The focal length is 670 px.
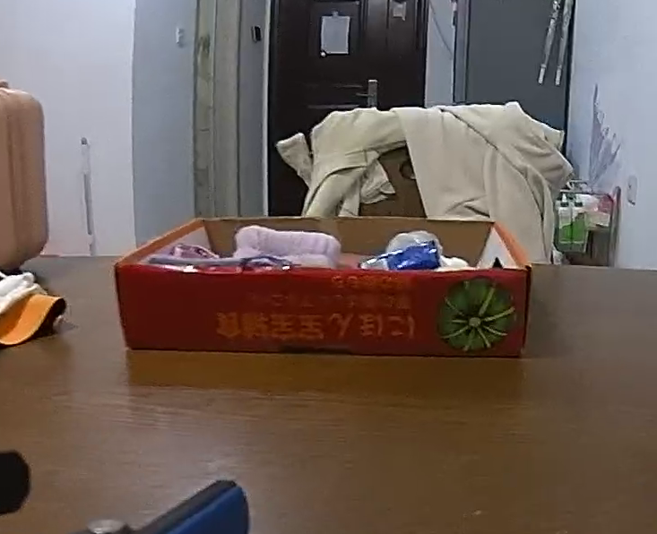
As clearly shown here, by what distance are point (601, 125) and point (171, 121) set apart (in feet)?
6.96

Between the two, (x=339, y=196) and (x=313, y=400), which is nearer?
(x=313, y=400)

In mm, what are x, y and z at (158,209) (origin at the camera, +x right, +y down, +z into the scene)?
(-856, -294, 3256)

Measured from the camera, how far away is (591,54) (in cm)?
251.6

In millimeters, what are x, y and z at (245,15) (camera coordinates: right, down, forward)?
(-628, -1728, 4374)

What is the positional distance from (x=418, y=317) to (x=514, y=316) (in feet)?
0.23

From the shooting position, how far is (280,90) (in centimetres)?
491.6

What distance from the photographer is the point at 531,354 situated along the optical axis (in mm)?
500

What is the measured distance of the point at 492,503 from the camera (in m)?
0.31

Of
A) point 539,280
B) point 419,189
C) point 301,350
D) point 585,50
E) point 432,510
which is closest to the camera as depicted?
point 432,510

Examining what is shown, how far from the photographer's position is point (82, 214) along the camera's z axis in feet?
9.93

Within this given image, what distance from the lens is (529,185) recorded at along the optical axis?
1236mm

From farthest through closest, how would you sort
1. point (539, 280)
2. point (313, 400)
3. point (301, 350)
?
point (539, 280) → point (301, 350) → point (313, 400)

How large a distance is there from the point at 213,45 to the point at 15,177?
3611mm

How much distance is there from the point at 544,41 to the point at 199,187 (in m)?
2.14

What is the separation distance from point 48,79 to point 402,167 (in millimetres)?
2284

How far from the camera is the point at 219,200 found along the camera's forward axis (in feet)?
13.96

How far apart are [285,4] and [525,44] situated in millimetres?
2370

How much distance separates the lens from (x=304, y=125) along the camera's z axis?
4.94 meters

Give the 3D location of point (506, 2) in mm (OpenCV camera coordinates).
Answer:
(797, -1284, 2934)

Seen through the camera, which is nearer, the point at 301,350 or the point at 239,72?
the point at 301,350

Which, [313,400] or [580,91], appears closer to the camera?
[313,400]

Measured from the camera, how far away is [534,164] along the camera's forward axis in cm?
123.2
